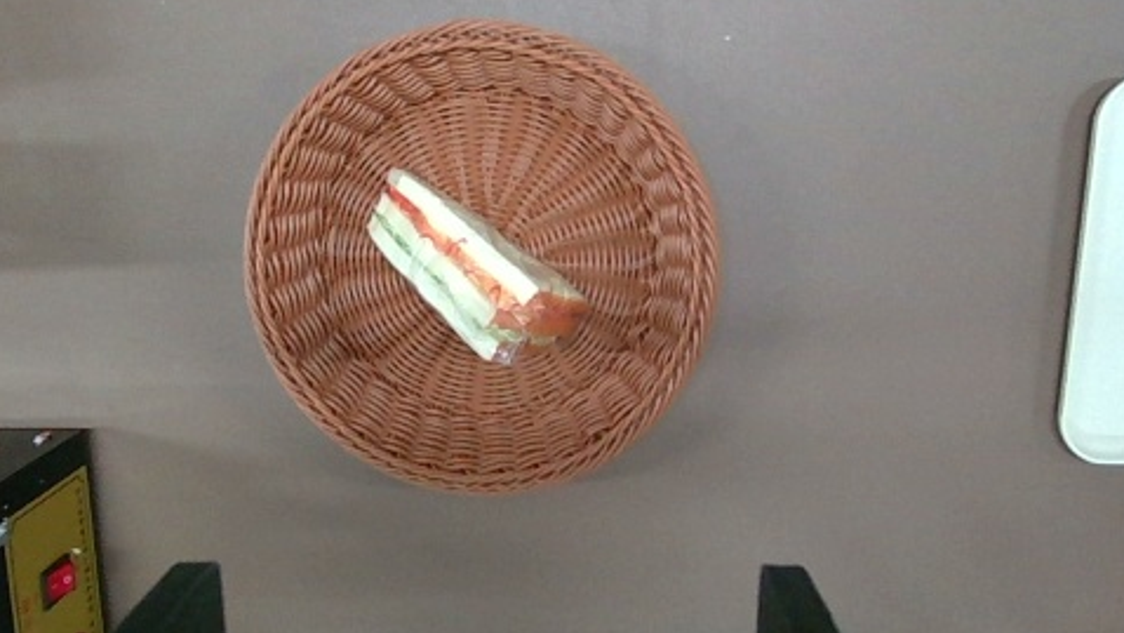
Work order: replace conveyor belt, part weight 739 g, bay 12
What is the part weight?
739 g
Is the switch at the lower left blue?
No, it's red.
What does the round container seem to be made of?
Woven wicker or a similar material
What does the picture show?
A wrapped sandwich lies in a round brown woven basket on a grey surface, with part of a white tray at the right and a black and yellow device with a red switch at the lower left.
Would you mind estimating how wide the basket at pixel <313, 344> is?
11.5 inches
